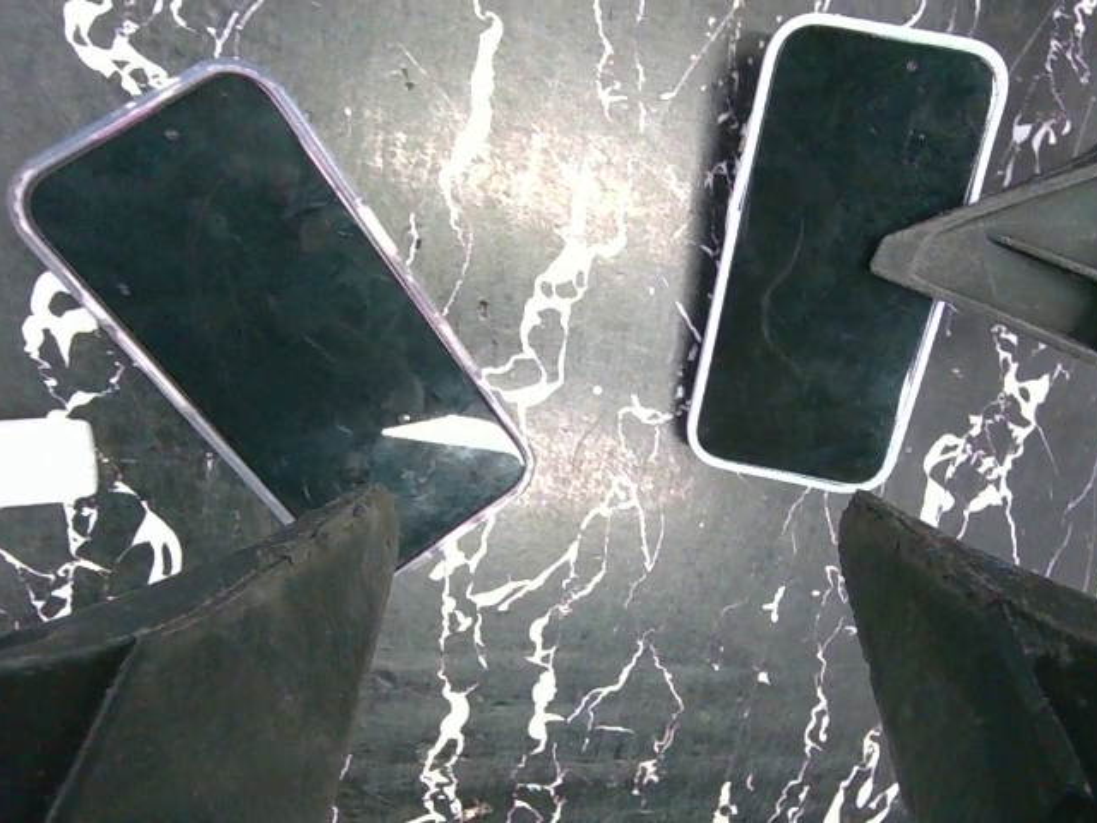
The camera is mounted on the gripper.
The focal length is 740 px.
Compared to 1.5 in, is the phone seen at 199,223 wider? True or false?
True
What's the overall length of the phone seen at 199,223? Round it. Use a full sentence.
The real-world length of the phone seen at 199,223 comes to approximately 6 in.
